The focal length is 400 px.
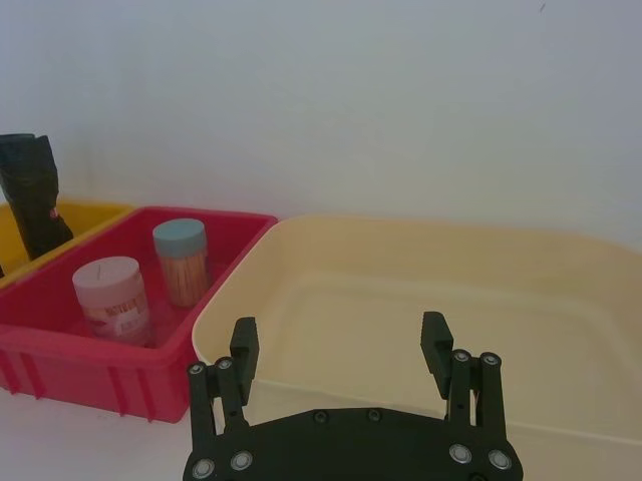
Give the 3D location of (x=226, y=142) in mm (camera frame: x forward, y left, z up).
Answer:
(456, 112, 113)

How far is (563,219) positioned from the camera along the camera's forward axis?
383 millimetres

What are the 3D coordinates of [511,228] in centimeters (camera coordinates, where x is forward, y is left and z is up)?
(39.2, -18.8, 1.2)

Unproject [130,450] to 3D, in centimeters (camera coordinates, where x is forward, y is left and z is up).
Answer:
(26.9, 13.2, -14.5)

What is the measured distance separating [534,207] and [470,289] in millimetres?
102

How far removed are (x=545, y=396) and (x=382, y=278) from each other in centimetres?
19.6

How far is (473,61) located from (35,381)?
0.44m

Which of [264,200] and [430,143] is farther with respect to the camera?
[264,200]

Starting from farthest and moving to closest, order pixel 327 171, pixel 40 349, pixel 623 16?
1. pixel 327 171
2. pixel 623 16
3. pixel 40 349

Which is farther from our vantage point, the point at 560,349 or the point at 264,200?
the point at 264,200

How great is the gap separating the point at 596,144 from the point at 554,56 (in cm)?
8.8

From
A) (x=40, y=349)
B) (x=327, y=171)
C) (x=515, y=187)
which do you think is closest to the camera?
(x=40, y=349)

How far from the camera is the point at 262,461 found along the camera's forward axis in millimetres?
99

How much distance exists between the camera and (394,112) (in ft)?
1.27

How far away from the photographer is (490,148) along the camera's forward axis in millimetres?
376

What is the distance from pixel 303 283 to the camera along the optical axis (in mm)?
446

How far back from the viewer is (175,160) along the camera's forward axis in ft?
1.60

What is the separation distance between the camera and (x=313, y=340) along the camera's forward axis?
0.37 m

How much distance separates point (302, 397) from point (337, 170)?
0.956 ft

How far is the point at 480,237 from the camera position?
15.88 inches

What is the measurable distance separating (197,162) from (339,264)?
0.699 ft

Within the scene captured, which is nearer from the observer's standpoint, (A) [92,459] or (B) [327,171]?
(A) [92,459]

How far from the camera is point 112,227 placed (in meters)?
0.43
